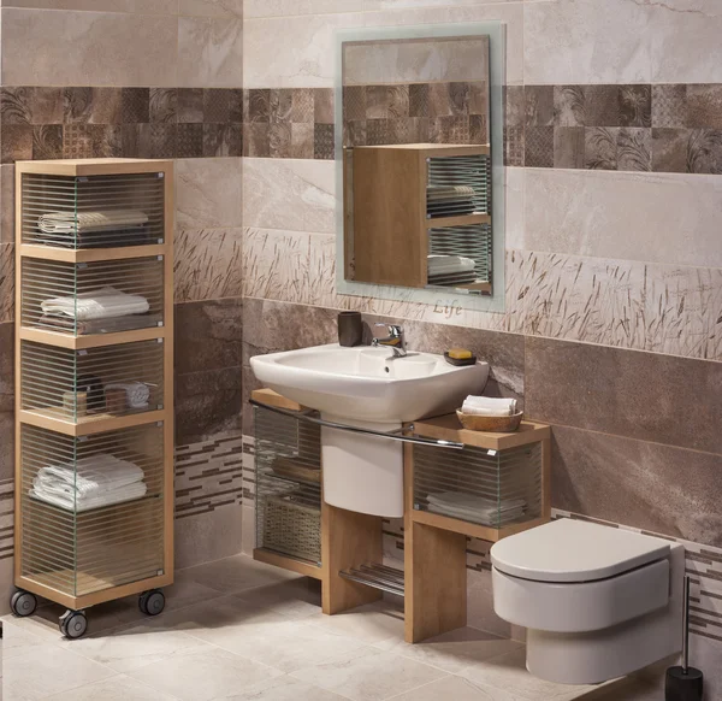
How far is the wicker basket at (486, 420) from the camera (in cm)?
385.4
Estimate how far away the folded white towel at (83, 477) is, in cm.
425.0
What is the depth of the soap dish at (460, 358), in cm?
406.2
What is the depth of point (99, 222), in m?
4.102
